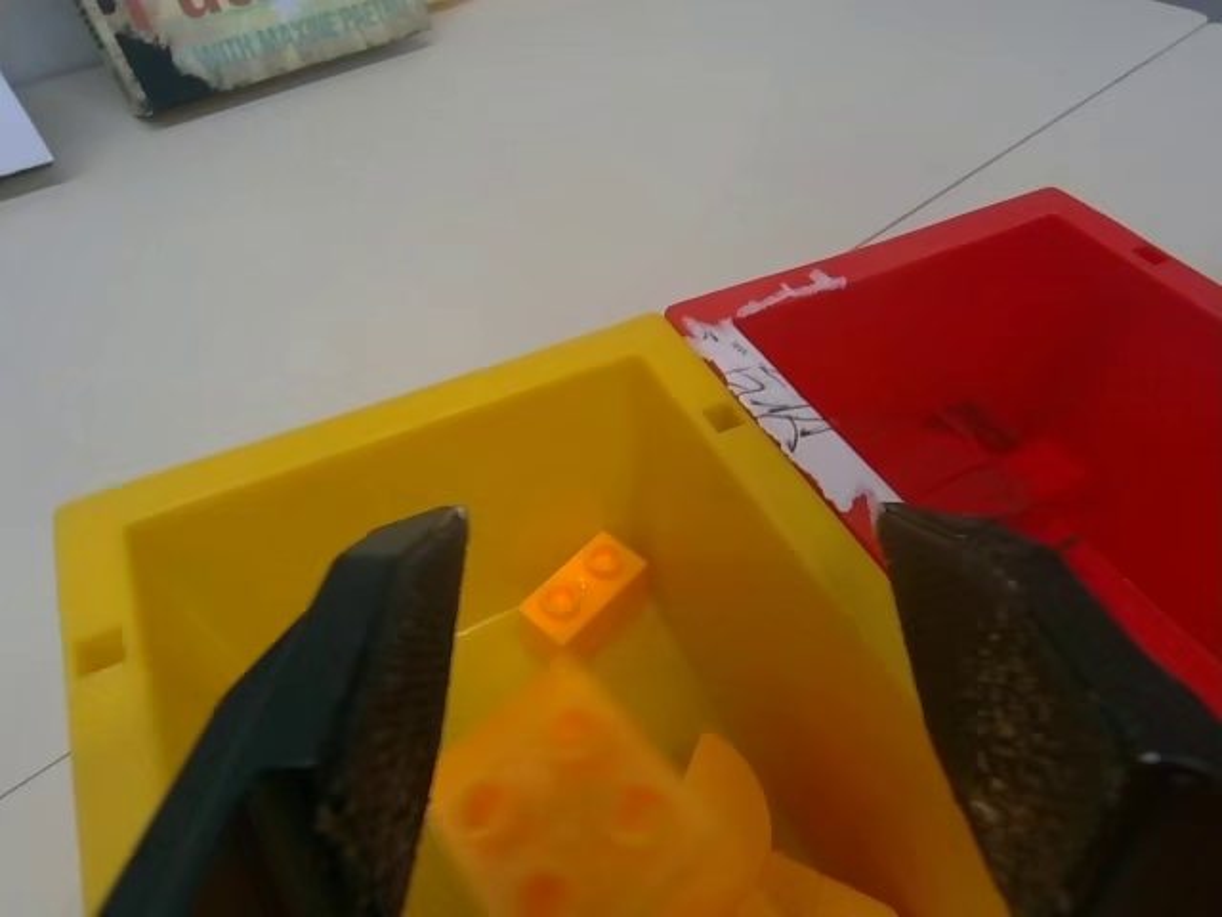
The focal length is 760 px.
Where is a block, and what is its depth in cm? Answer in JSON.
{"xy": [596, 587], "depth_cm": 18.7}
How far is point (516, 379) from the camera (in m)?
0.154
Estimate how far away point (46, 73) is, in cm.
41.2
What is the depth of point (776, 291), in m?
0.170
